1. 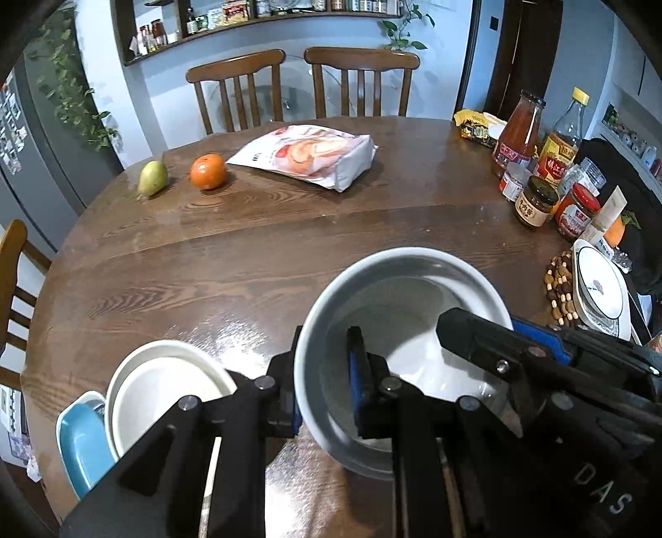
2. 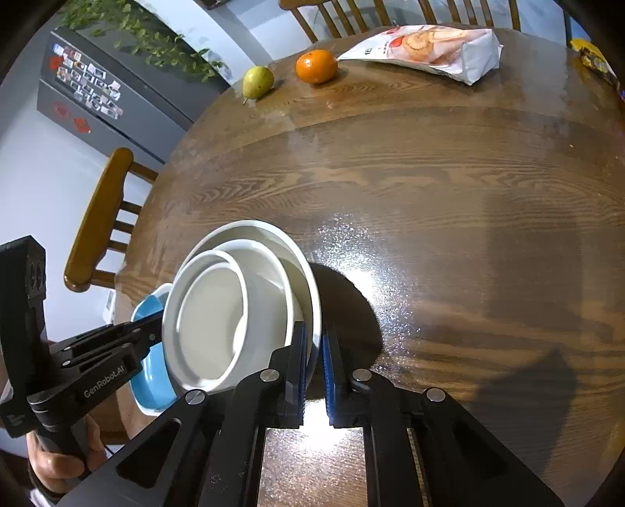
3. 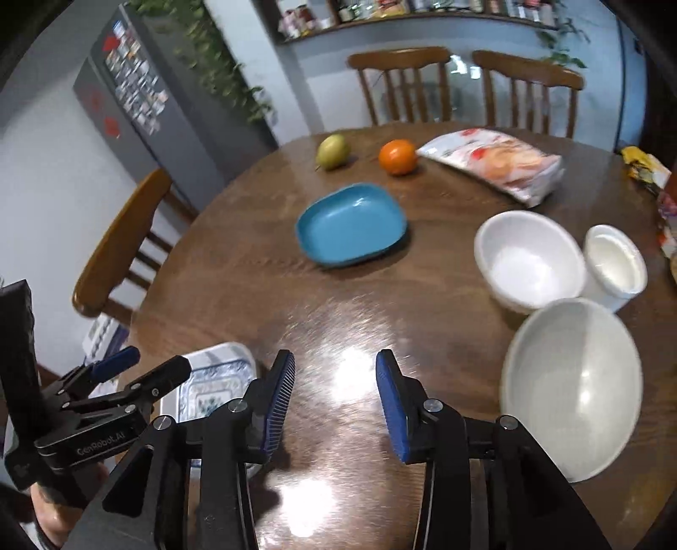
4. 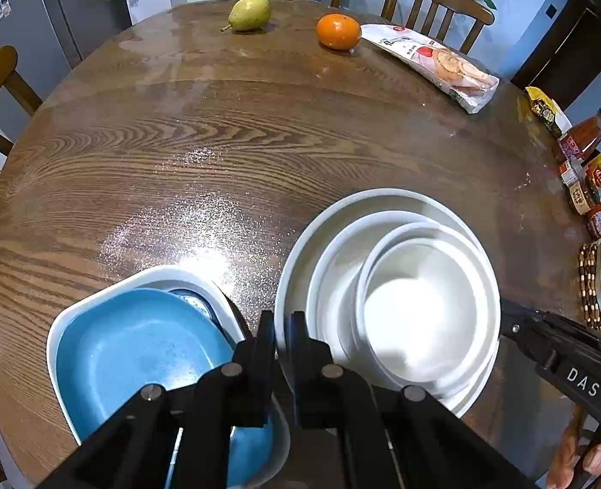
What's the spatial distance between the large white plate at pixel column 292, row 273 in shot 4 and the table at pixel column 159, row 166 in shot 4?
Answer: Looks like 157 mm.
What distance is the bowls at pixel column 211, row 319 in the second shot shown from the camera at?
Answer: That's 162 mm.
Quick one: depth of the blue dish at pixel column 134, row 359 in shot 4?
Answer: Roughly 128 mm.
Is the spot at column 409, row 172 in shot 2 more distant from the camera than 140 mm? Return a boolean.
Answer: true
